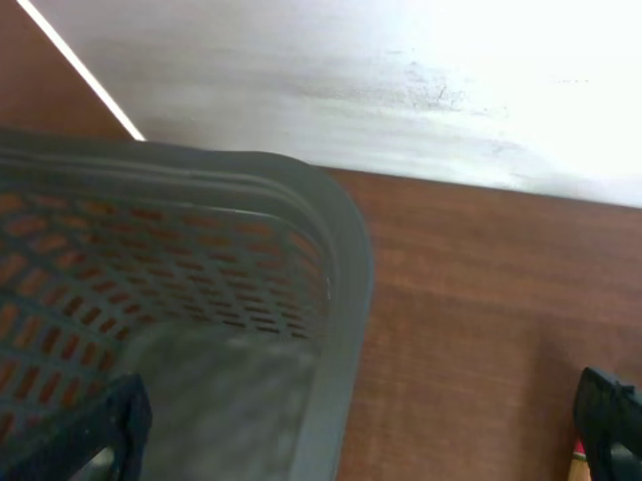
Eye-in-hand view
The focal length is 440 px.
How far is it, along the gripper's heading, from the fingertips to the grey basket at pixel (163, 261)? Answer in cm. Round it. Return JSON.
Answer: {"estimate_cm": 22}
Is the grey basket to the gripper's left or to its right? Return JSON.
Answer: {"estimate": "left"}
